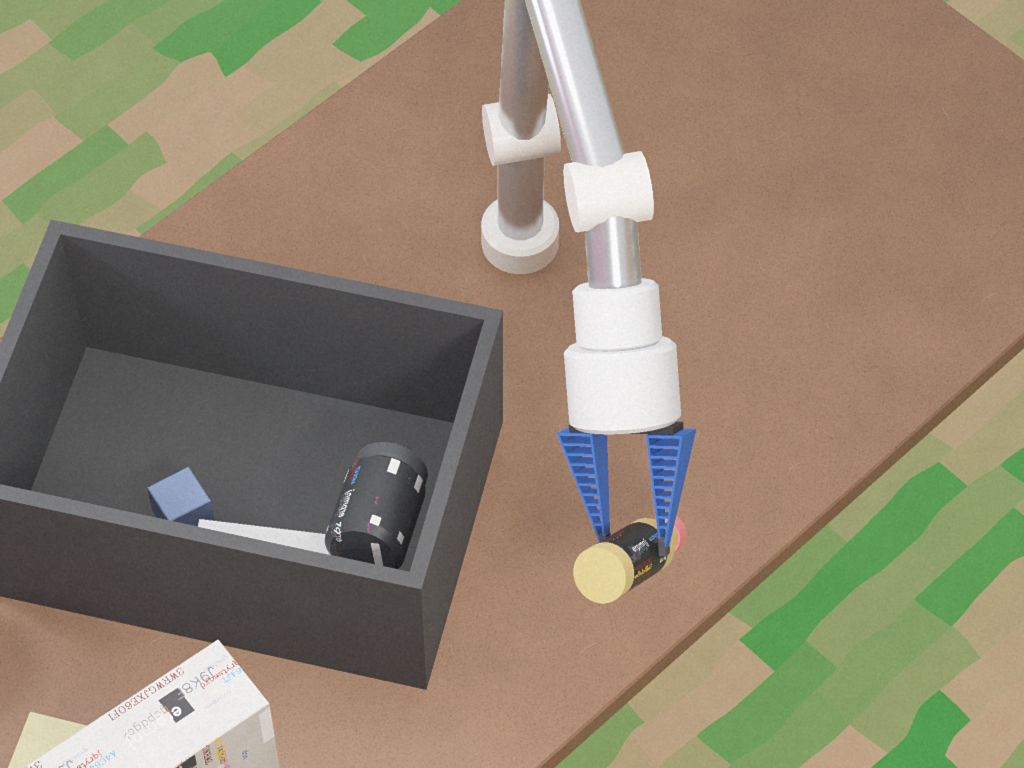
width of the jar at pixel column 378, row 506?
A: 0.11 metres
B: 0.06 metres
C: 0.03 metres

B

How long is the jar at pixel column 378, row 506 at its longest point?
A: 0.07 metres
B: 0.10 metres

B

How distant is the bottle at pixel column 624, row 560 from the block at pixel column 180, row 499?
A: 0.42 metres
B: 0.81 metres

A

